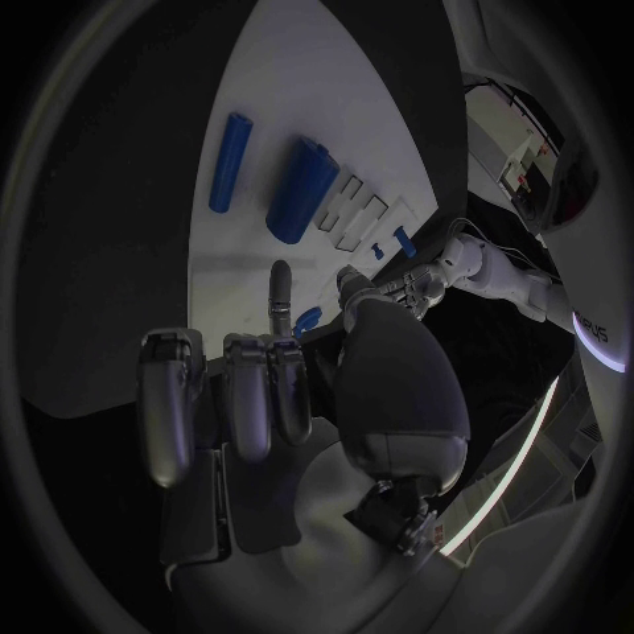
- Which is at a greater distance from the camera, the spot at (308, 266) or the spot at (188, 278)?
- The spot at (308, 266).
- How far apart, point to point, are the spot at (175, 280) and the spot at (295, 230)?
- 110mm.
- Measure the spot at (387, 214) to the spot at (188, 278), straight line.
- 245mm.
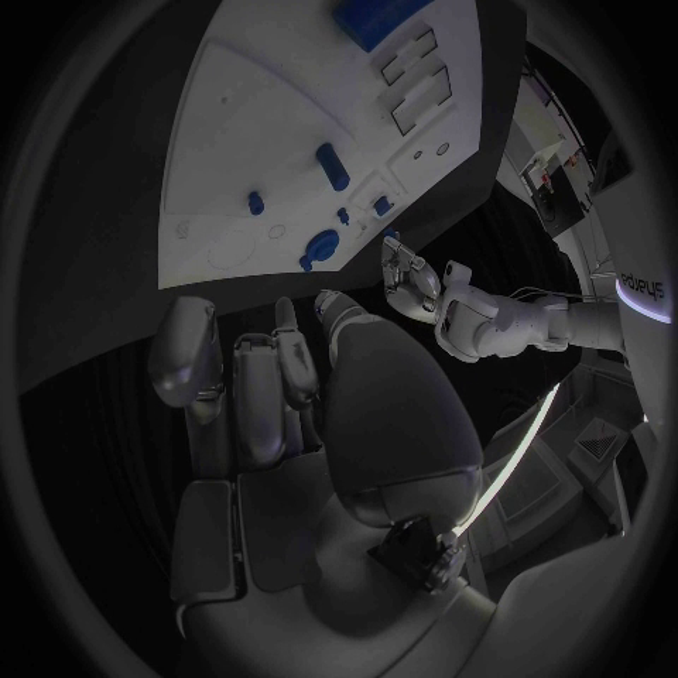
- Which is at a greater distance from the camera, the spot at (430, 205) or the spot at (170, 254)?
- The spot at (430, 205).
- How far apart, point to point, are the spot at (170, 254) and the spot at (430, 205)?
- 500mm.
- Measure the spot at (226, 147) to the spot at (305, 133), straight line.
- 62mm.
